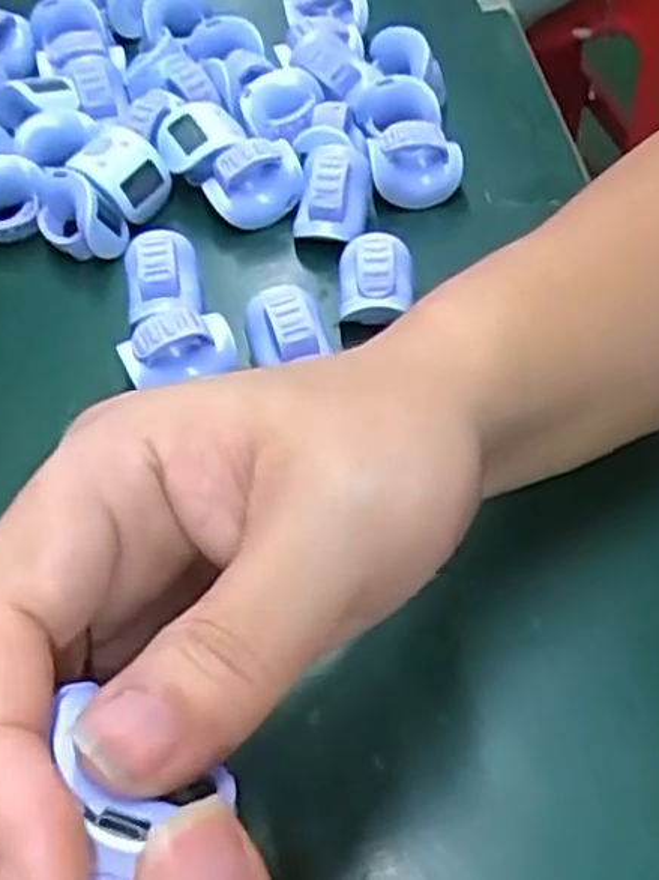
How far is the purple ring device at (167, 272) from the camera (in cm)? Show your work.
Edge pixels: (183, 235), (129, 324)
Physical size ~ 4.2 cm
Apparent size = sqrt((183 - 129)**2 + (324 - 235)**2) = 104 px
Focal length ~ 950 px
Depth = focal length * physical size / apparent size = 950 * 4.2 / 104 = 38.4 cm
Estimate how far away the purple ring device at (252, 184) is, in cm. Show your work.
Edge pixels: (201, 184), (304, 184)
Physical size ~ 4.5 cm
Apparent size = 304 - 201 = 103 px
Depth = focal length * physical size / apparent size = 950 * 4.5 / 103 = 41.5 cm
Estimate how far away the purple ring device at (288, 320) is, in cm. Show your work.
Edge pixels: (245, 332), (320, 316)
Physical size ~ 2.9 cm
Apparent size = sqrt((320 - 245)**2 + (332 - 316)**2) = 77 px
Depth = focal length * physical size / apparent size = 950 * 2.9 / 77 = 35.8 cm
